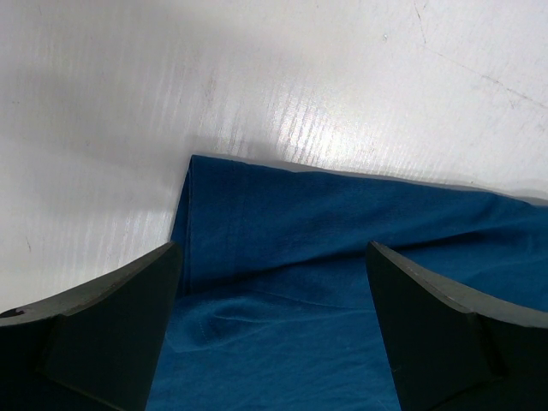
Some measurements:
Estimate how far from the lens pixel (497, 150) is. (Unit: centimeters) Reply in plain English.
The camera sees pixel (497, 150) at a depth of 20.6 cm.
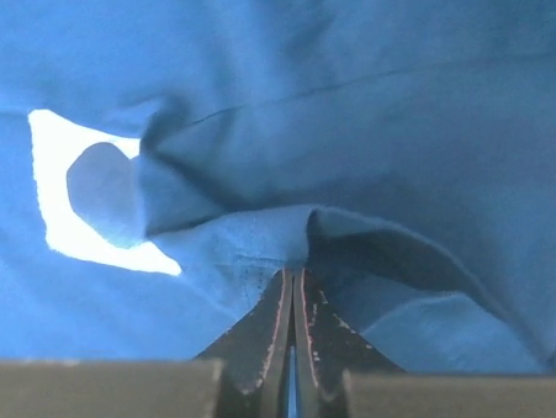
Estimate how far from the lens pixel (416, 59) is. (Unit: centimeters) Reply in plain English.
The camera sees pixel (416, 59) at a depth of 15.5 cm.
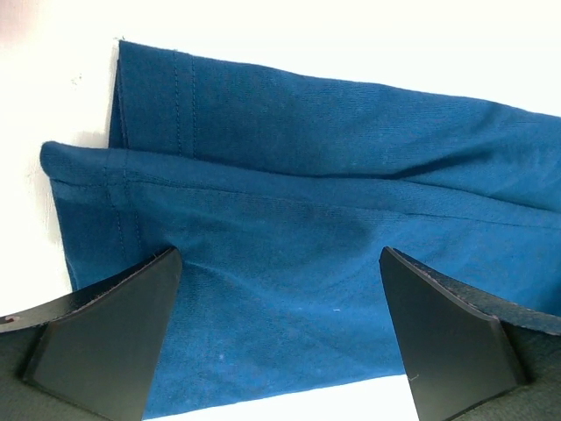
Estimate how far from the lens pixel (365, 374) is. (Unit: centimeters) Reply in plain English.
The camera sees pixel (365, 374) at a depth of 22.0 cm.
